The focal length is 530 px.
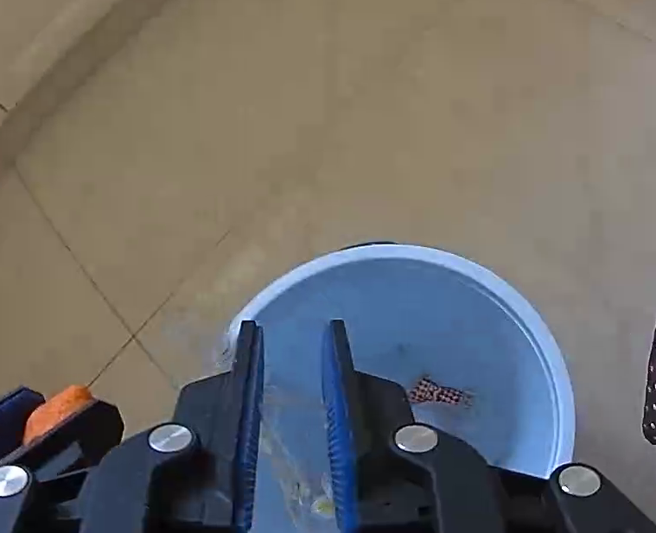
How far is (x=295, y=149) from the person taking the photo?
727 millimetres

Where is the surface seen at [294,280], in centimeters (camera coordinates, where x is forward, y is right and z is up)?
(36.4, -2.3, -0.9)

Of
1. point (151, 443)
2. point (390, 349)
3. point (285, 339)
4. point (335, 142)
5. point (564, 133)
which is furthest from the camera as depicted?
point (335, 142)

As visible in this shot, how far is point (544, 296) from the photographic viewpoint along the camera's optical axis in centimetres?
57.7

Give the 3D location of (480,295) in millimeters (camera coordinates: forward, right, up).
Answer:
(351, 102, -20)

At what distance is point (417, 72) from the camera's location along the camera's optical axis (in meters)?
0.719

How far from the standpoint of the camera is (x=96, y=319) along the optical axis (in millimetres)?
717

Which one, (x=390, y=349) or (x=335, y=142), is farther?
(x=335, y=142)

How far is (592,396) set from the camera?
0.527m

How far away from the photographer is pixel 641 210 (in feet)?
1.883

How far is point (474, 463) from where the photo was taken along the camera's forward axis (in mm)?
77

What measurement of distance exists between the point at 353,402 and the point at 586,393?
52.9 centimetres

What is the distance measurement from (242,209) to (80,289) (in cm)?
28.1

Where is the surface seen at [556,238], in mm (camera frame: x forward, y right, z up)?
(595, 271, 27)

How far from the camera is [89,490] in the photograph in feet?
0.221

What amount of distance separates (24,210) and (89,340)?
1.004ft

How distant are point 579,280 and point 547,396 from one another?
0.299 meters

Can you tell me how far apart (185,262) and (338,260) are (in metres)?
0.403

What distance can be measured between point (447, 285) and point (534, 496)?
0.974 ft

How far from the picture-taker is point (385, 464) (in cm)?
8.3

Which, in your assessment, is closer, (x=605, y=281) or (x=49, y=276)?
(x=605, y=281)

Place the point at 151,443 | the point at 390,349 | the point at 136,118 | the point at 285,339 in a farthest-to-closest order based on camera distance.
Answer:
the point at 136,118 > the point at 390,349 > the point at 285,339 > the point at 151,443

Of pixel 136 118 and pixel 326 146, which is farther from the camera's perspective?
pixel 136 118
